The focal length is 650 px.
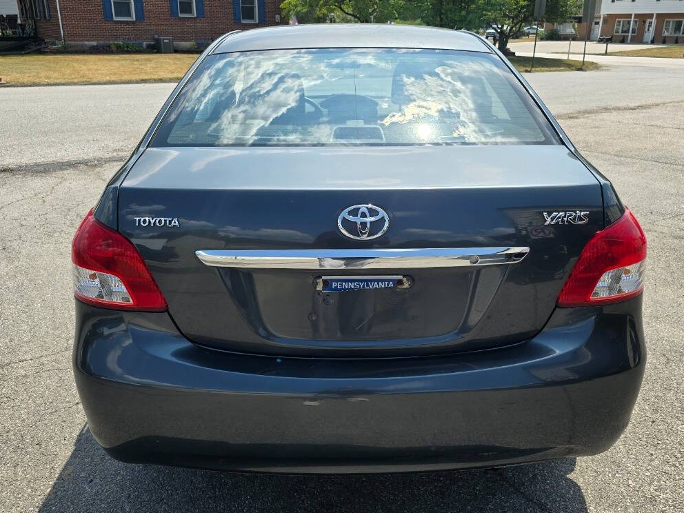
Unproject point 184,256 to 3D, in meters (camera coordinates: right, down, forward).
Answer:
(-0.46, 0.00, 1.91)

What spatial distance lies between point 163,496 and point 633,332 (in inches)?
69.5

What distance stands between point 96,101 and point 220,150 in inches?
525

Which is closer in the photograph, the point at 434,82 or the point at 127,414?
the point at 127,414

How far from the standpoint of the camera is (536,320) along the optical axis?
1.96 meters

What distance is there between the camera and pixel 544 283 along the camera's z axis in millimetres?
1939

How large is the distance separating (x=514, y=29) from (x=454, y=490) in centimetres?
4008

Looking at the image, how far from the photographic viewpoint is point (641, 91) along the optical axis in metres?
18.4

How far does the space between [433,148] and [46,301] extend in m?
2.99

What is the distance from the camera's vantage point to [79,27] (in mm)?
30211

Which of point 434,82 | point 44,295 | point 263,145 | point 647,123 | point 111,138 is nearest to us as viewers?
point 263,145

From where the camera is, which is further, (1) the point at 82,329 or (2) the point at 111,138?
(2) the point at 111,138

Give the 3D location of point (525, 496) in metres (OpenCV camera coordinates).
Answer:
(0.69, 0.91, 2.45)

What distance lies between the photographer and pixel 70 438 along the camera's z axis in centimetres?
280

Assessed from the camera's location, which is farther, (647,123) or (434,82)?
(647,123)

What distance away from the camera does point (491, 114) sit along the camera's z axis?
2577mm

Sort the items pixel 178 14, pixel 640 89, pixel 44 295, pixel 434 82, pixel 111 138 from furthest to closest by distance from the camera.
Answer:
1. pixel 178 14
2. pixel 640 89
3. pixel 111 138
4. pixel 44 295
5. pixel 434 82

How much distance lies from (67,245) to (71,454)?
2871 mm

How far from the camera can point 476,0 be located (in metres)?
31.3

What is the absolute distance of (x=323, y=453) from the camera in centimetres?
193

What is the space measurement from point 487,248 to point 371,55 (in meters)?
1.40

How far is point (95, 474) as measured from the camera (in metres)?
2.56

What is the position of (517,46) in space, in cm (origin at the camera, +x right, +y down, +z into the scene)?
(1563, -1869, 5789)
